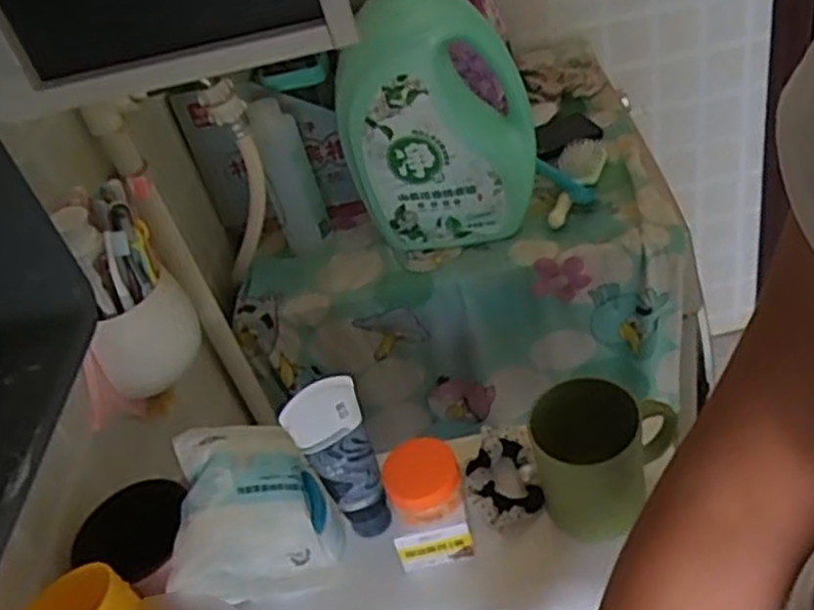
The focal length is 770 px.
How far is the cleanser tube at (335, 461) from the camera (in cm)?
59.2
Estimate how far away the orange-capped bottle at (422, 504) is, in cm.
60.6
